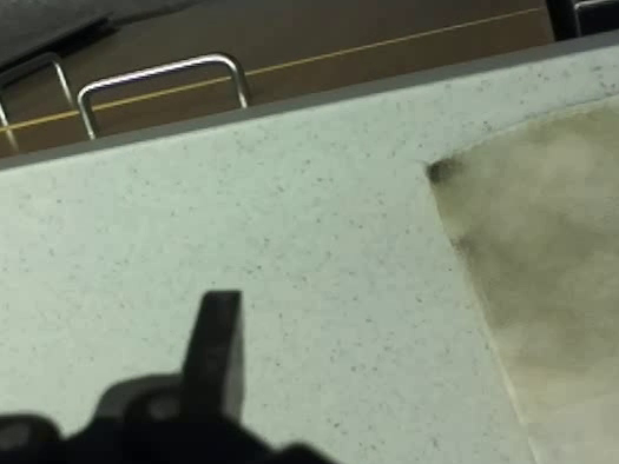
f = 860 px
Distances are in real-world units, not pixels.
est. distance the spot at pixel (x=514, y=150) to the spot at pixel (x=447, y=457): 0.168 metres.
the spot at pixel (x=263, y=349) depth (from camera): 0.441 metres.
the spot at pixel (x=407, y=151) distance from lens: 0.381 metres.
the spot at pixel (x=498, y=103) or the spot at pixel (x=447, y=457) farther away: The spot at pixel (x=447, y=457).
